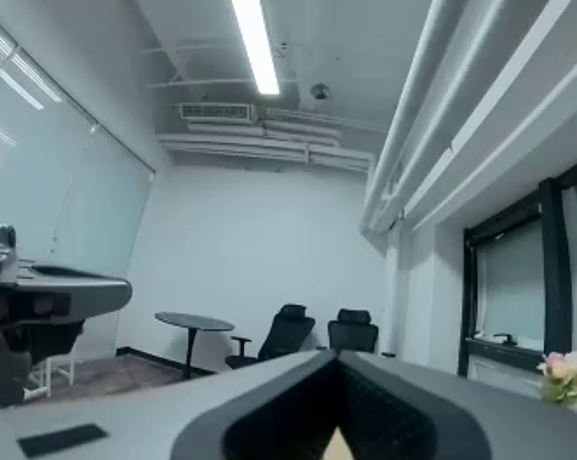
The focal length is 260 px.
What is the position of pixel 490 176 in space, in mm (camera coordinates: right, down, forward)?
(1033, -282, 1095)

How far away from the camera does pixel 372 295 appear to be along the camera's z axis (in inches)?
111.01

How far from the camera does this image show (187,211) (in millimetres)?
3411

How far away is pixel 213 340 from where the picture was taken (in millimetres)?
2919

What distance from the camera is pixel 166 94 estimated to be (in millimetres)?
3315

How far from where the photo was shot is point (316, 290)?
2.929 m

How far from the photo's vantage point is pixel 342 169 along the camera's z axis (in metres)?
3.307

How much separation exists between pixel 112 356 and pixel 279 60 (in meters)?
3.850

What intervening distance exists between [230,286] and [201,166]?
66.20 inches

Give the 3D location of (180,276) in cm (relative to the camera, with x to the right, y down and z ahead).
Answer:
(-131.8, 55.3, 318.3)

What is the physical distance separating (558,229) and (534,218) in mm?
228

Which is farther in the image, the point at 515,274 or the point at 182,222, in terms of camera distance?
the point at 182,222

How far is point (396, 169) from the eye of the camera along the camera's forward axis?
292.9 cm

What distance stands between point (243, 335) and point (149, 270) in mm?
1447

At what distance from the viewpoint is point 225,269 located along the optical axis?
3.135 meters

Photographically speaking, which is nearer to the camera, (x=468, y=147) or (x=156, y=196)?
(x=468, y=147)

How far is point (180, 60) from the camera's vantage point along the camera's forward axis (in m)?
2.759

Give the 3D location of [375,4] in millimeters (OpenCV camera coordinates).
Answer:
(600, -1789, 1611)

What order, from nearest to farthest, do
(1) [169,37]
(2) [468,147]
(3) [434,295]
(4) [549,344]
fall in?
(4) [549,344]
(2) [468,147]
(3) [434,295]
(1) [169,37]

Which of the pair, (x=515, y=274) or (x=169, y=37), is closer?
(x=515, y=274)

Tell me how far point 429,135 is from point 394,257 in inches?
60.69

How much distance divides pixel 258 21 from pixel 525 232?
217.5 centimetres

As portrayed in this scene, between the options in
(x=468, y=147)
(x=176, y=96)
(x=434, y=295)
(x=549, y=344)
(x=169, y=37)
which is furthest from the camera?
(x=176, y=96)
